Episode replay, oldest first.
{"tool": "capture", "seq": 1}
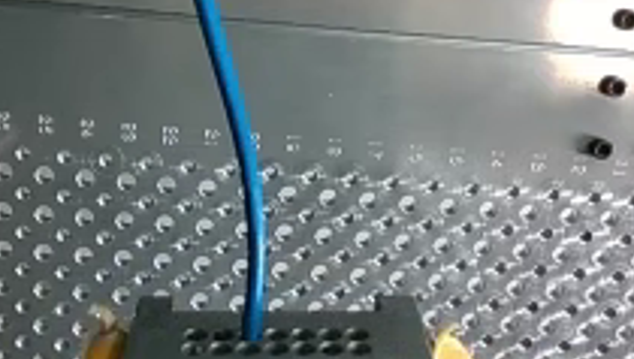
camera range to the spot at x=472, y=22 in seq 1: 43 cm
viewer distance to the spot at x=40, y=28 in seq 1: 42 cm
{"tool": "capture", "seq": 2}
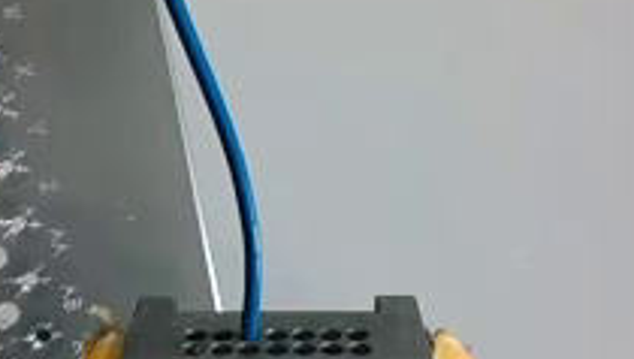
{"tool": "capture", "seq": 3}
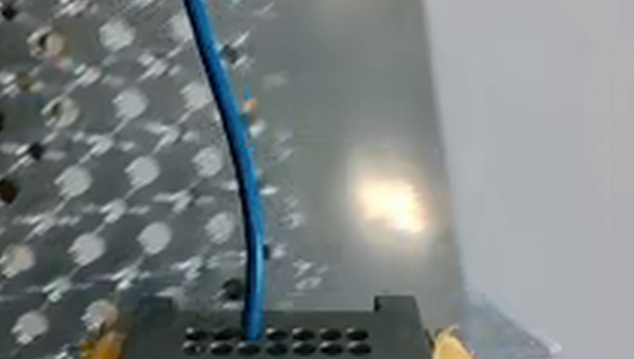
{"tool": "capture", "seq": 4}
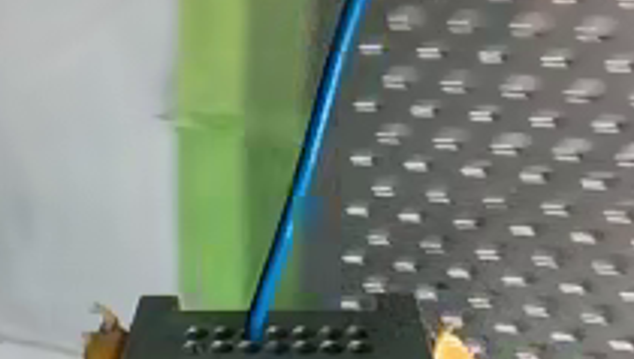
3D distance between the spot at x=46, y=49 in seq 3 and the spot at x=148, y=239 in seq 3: 6 cm
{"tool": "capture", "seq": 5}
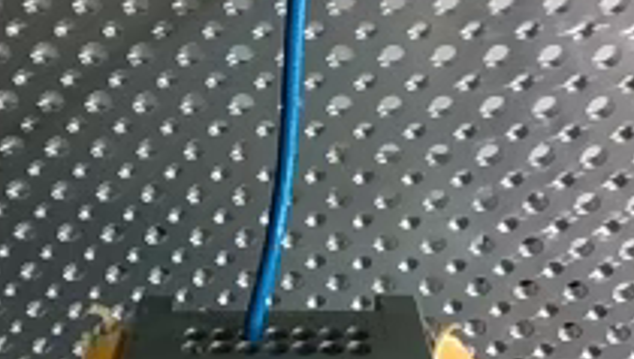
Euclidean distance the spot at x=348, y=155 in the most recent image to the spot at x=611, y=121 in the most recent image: 10 cm
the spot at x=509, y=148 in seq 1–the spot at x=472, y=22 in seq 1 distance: 6 cm
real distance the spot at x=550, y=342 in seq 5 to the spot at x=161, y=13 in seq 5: 22 cm
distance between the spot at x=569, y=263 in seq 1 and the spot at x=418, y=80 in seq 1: 12 cm
